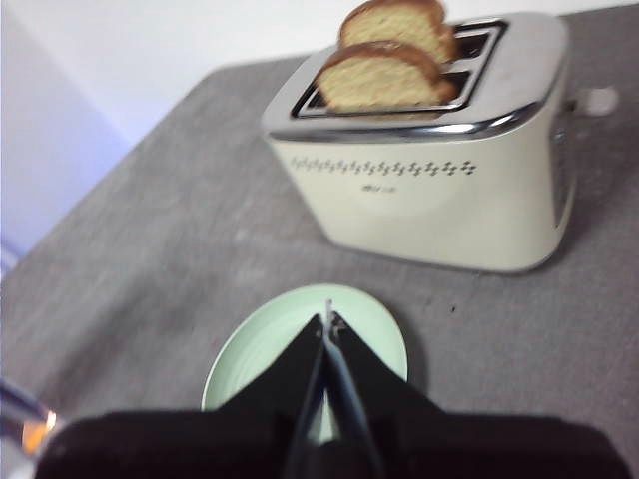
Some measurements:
Where do I need to move, side to side and up and down, to be pointing at the mint-green plate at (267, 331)? (in centimetres) Roughly is fine.
6 centimeters left and 18 centimeters down
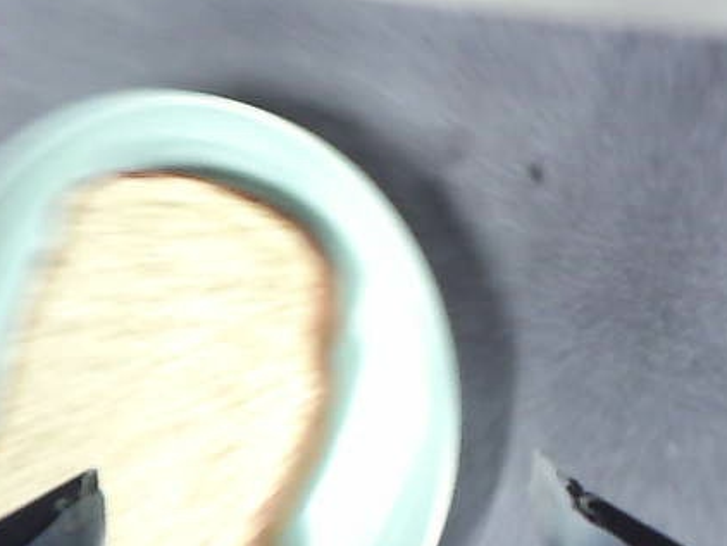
Where do I need to move, side to side and up and down, to be pointing at the mint-green plate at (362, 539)? (in centimetres) Roughly is fine.
1 centimeter right and 6 centimeters down
